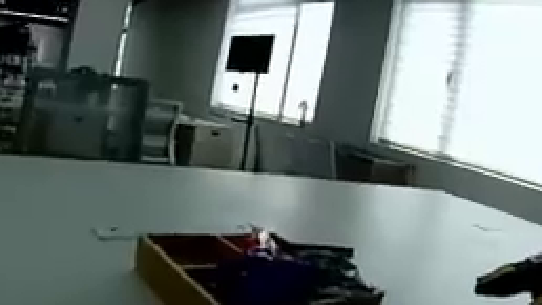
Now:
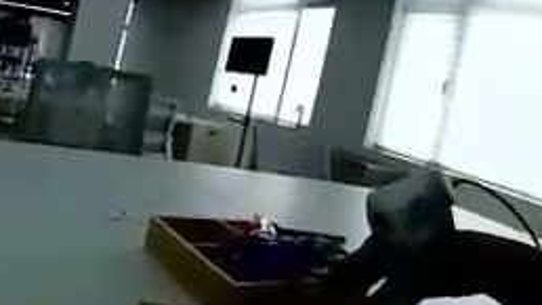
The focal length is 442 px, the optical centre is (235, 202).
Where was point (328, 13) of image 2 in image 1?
[328, 7]
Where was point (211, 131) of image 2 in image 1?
[214, 131]
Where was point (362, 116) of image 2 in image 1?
[366, 111]
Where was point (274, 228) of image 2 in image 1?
[274, 242]
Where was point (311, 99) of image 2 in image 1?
[314, 95]
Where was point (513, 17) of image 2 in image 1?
[516, 4]
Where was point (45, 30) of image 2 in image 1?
[43, 37]
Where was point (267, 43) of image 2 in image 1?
[268, 40]
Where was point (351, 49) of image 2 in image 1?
[353, 43]
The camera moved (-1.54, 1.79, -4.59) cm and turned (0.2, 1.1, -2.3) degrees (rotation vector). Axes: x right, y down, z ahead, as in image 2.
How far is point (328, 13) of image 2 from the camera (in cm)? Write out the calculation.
Match in image 1: (328, 7)
Lens distortion: too large to triangulate
Depth by eye ≈ 352.9 cm
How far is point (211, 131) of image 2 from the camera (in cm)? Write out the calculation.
Match in image 1: (214, 131)
Lens distortion: small
With the camera's turn undone = (214, 131) rotated by (-0.2, -1.1, 2.3) degrees = (208, 132)
Shift in x = 208 - 211 = -3 px, too small to triangulate
Depth by eye ≈ 369.7 cm
